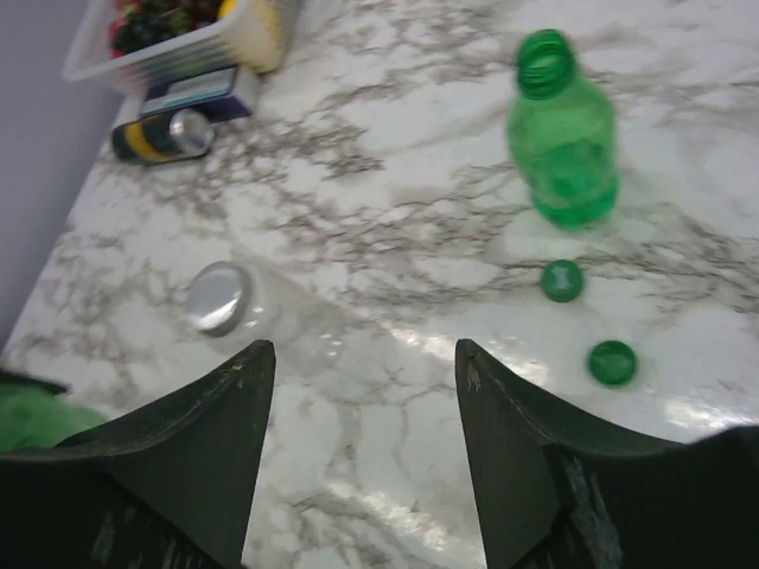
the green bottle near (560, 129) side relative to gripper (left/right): Right
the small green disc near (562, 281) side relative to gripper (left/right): Right
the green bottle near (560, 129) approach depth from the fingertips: 141 millimetres
